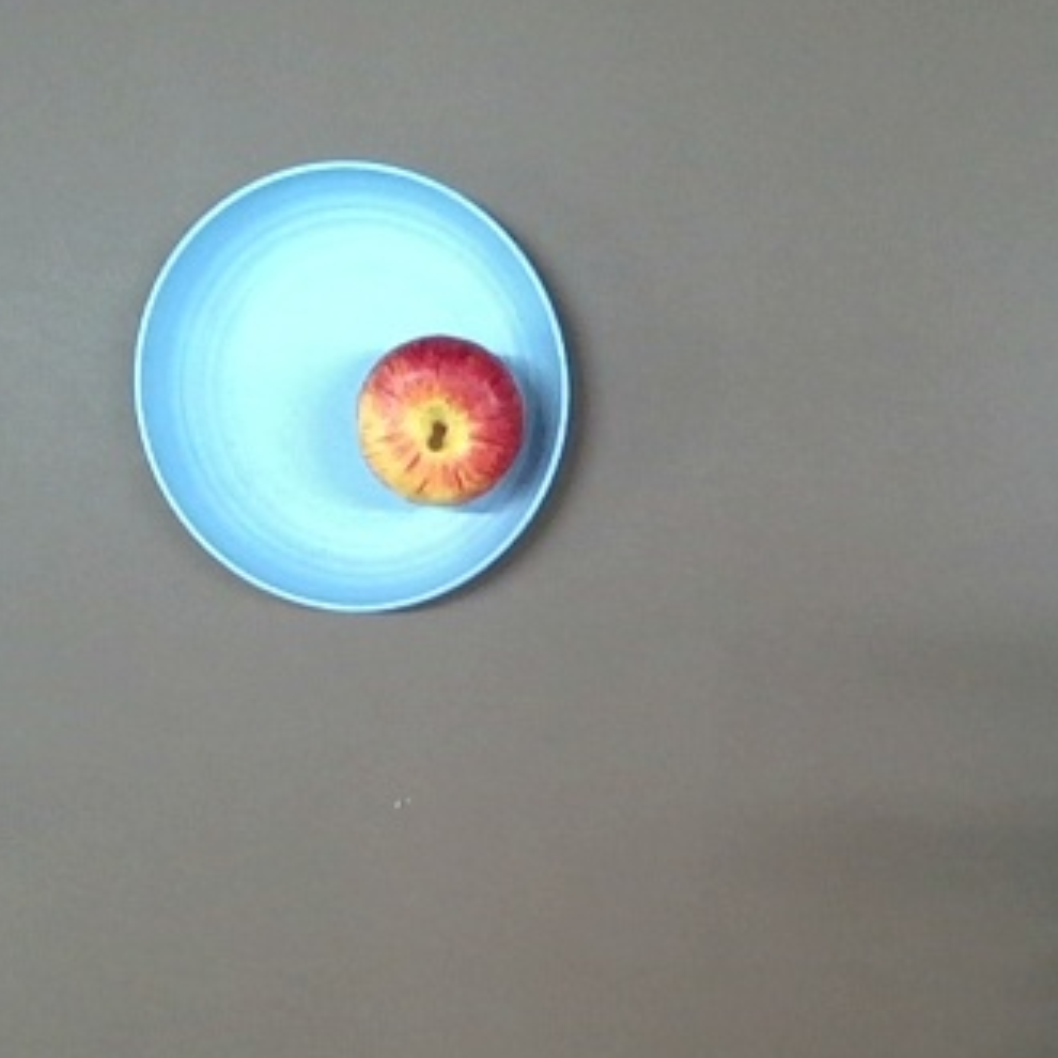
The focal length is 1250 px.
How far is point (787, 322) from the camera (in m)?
0.576
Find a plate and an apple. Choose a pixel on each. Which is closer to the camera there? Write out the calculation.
Plate: pixel (261, 383), depth ≈ 58.1 cm
Apple: pixel (440, 421), depth ≈ 52.3 cm
Compare the depths: 52.3 < 58.1
Closer to the camera: apple
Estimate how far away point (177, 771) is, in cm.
62.4
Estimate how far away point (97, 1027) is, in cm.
65.1
